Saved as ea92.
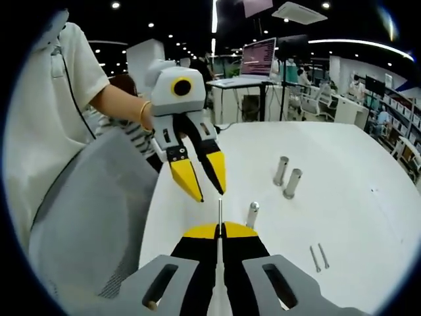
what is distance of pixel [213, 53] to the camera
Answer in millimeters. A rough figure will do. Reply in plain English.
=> Its depth is about 4292 mm.
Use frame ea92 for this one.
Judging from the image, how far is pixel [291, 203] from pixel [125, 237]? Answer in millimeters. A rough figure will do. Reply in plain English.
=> Estimated: 331 mm.
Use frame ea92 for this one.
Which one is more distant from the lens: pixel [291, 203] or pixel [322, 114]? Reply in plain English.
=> The farther one is pixel [322, 114].
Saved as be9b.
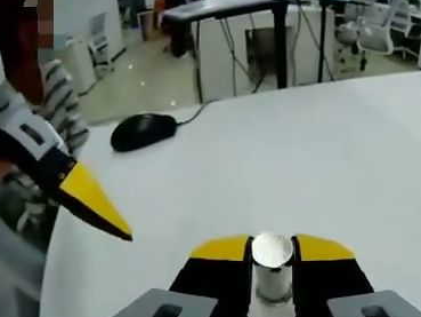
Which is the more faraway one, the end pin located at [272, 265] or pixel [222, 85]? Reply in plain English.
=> My answer is pixel [222, 85].
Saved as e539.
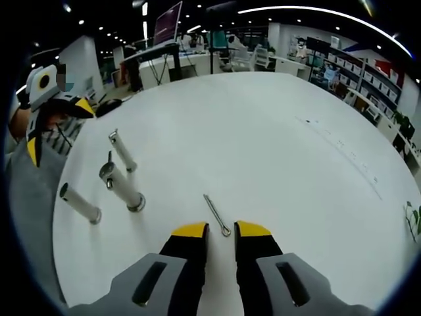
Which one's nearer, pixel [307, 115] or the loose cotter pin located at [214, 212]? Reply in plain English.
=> The closer one is the loose cotter pin located at [214, 212].
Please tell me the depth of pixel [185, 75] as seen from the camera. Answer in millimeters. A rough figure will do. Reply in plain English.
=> Around 1709 mm.
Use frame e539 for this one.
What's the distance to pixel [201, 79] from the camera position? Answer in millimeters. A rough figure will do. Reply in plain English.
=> Around 497 mm.
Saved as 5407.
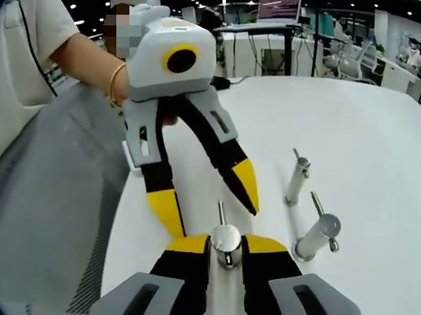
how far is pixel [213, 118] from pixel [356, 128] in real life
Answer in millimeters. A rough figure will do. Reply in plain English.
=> Around 307 mm, point to point.
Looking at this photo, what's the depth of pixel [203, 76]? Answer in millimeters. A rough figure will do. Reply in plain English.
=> Close to 141 mm.
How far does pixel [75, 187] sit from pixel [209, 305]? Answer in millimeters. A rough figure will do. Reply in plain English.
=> Around 222 mm, point to point.
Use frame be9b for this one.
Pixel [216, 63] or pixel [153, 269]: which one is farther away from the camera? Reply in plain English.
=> That's pixel [216, 63].
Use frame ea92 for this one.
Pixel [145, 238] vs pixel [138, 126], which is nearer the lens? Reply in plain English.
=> Pixel [145, 238] is closest.
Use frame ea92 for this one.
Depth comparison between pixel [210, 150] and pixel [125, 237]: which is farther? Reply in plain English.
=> Pixel [125, 237], it's more distant.
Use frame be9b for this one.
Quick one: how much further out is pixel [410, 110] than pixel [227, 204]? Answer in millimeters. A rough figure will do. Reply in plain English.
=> Pixel [410, 110] sits 63 mm further back.
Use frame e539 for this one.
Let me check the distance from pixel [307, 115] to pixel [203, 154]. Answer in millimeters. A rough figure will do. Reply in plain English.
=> The distance is about 298 mm.
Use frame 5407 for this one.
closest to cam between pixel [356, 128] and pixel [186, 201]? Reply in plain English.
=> Pixel [186, 201] is nearer.
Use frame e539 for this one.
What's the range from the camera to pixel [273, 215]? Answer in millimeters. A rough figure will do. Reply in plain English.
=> Looks like 135 mm.
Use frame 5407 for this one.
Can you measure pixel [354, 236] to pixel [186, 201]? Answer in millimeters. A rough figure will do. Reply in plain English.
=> Best guess: 206 mm.
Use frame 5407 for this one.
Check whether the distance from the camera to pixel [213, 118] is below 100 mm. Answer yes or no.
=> no
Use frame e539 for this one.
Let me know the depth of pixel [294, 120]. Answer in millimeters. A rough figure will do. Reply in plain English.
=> Around 270 mm.
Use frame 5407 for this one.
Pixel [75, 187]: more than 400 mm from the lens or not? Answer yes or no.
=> no
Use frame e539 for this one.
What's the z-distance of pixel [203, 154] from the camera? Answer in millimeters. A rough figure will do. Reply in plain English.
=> Its depth is about 198 mm.
